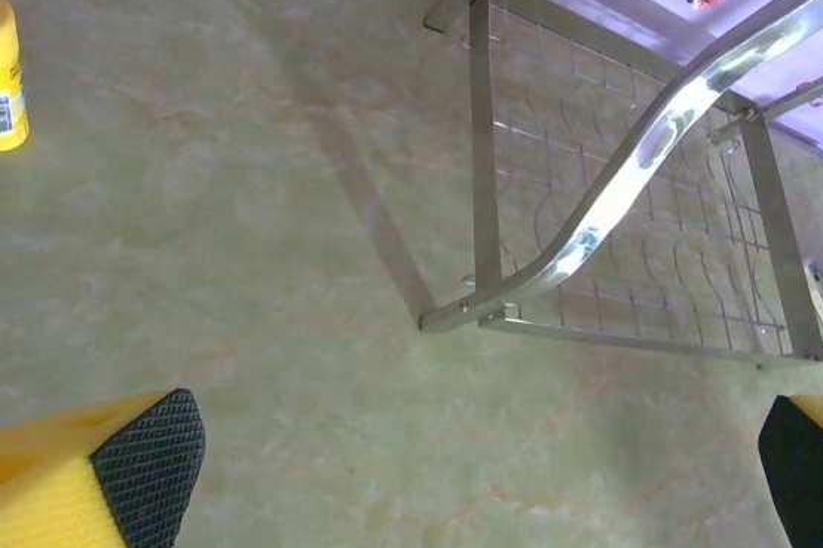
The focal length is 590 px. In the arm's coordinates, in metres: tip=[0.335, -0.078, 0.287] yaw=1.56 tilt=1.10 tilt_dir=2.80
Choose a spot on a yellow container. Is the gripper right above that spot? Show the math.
Yellow container: pixel (15, 129)
Going straight down, the gripper lands at: (198, 466)
Gap right in the image ≈ -0.125 m
Gap up in the image ≈ 0.147 m
Image right, in the arm's axes = (cos(yaw), sin(yaw)) = (cos(1.56), sin(1.56)) = (0.011, 1.000)
Image up, in the arm's axes = (-sin(yaw), cos(yaw)) = (-1.000, 0.011)
Move = gap right × image right + gap up × image up = -0.125 × (0.011, 1.000) + 0.147 × (-1.000, 0.011) = (-0.148, -0.123) m
Target = tip + move = (0.335, -0.078) + (-0.148, -0.123) = (0.187, -0.201) m
Length of the move = √((-0.148)² + (-0.123)²) = 0.192 m
Lined up (within 0.02 m)? 0.192 ≥ 0.02, so no
